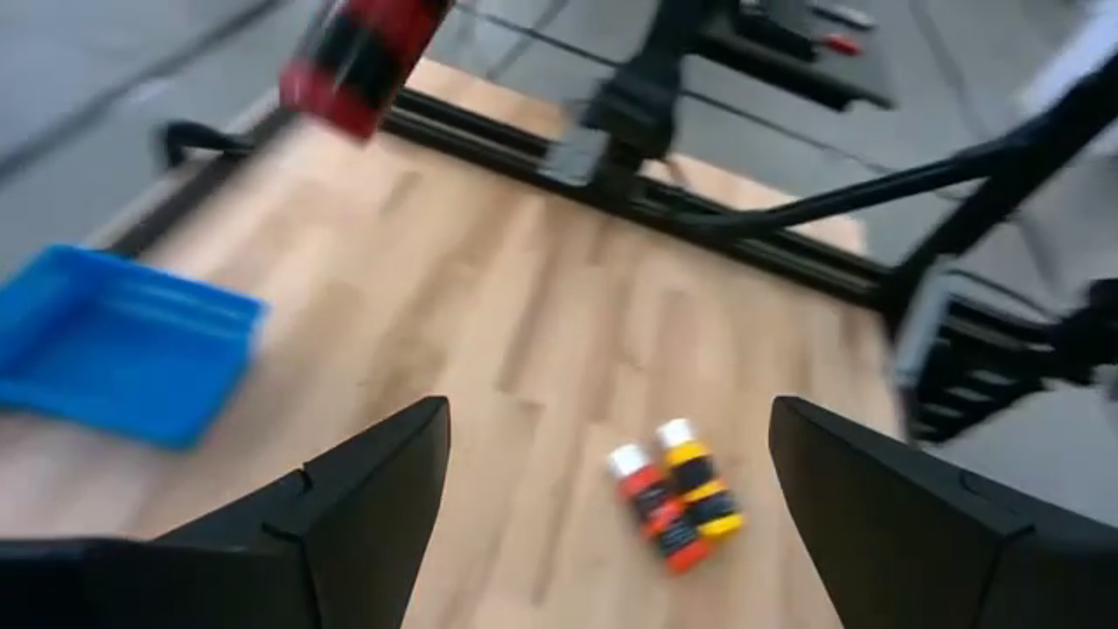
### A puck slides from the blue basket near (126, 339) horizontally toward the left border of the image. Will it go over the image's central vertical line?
no

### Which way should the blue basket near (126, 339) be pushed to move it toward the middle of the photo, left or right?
right

